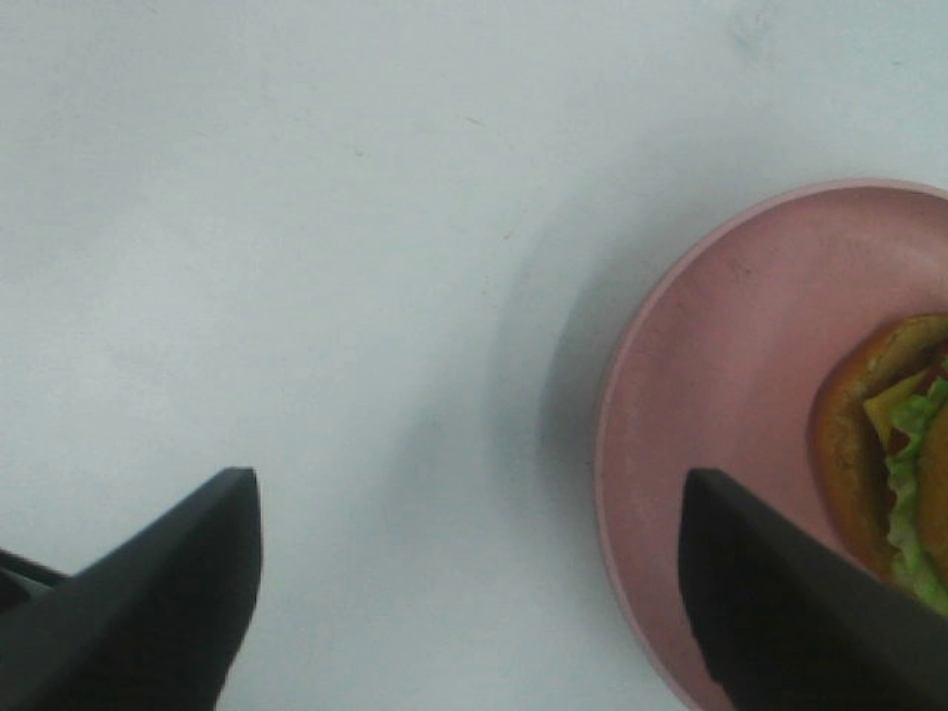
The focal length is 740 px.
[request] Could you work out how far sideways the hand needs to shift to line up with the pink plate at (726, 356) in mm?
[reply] 99 mm to the right
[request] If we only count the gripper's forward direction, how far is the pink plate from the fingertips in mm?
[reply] Around 157 mm
